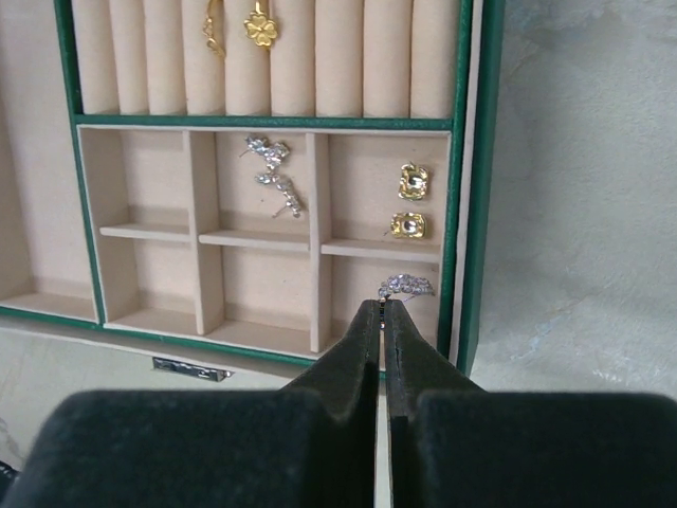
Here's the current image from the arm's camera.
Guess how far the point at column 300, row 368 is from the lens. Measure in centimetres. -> Approx. 17 centimeters.
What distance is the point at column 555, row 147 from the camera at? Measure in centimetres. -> Approx. 18 centimeters.
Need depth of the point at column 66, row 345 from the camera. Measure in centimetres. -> Approx. 31 centimeters.
